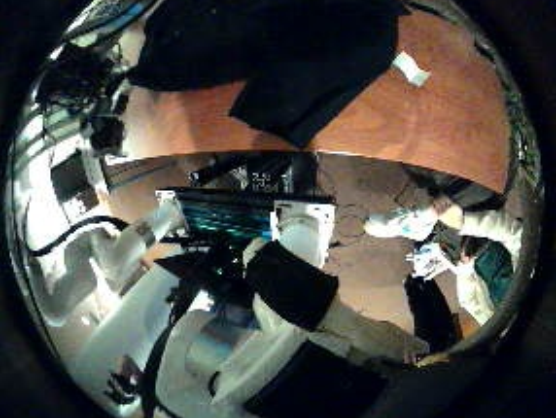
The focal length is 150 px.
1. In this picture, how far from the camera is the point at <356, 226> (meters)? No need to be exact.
1.05 metres
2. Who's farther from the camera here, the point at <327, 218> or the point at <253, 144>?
the point at <327, 218>
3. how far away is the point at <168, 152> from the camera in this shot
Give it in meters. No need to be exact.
0.29 metres
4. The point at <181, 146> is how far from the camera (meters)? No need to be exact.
0.27 metres
